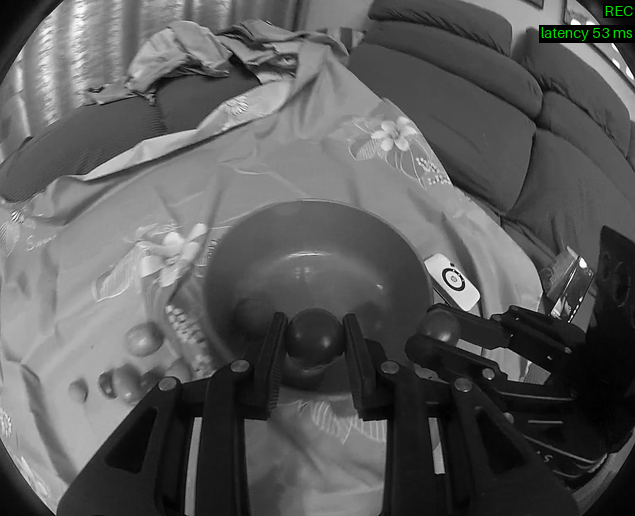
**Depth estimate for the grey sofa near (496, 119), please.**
0.484 meters

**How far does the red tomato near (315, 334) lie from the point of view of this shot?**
0.102 meters

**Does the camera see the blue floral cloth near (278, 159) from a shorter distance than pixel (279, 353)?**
no

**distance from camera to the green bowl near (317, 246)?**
0.297 meters

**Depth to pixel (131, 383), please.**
0.159 meters

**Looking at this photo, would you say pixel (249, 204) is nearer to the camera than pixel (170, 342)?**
no

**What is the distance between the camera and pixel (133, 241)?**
0.287 meters

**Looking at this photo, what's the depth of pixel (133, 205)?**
0.334 meters

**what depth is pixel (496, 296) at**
0.318 meters

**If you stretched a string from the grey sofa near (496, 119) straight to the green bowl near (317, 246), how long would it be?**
0.686 meters

